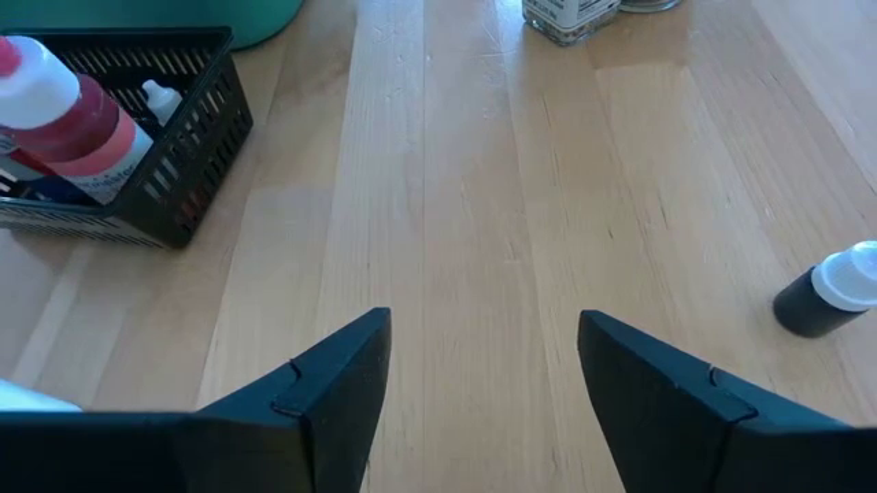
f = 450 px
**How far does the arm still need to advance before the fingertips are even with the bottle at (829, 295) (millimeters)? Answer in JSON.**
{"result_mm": 29}

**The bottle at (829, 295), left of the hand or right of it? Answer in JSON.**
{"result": "right"}

